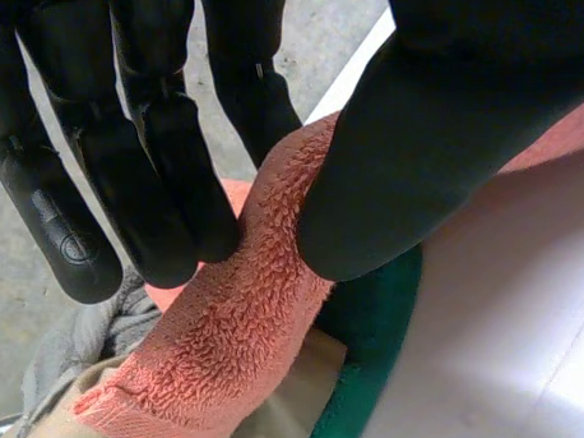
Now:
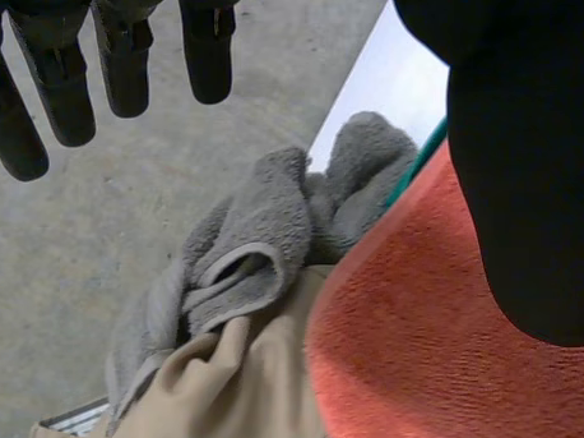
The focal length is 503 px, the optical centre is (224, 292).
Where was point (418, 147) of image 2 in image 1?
hidden
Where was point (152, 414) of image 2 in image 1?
[70, 415]
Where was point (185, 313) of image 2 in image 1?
[112, 335]
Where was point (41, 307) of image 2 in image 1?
out of view
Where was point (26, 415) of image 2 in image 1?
out of view
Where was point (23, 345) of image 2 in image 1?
out of view
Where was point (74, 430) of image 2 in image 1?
out of view
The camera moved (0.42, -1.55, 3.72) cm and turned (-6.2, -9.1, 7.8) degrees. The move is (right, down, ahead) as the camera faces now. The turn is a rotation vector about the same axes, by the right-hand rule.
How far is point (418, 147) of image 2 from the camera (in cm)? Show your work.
Match in image 1: hidden, so can't triangulate
Depth by eye ≈ 37.2 cm
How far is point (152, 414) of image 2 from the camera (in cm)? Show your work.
Match in image 1: (70, 415)
Lens distortion: small
With the camera's turn undone = (70, 415) rotated by (6.2, 9.1, -7.8) degrees = (169, 369)
Parallax in y = 369 − 414 = -45 px
Pixels from centre = 369 − 292 = 77 px
Depth = (focal length × move down − pixels from centre × move ahead) / parallax = (503 × (-1.55) − 77 × 3.72) / (-45) = (-779.65 − 286.44) / (-45) = -1066.09 / (-45) = 23.7 cm
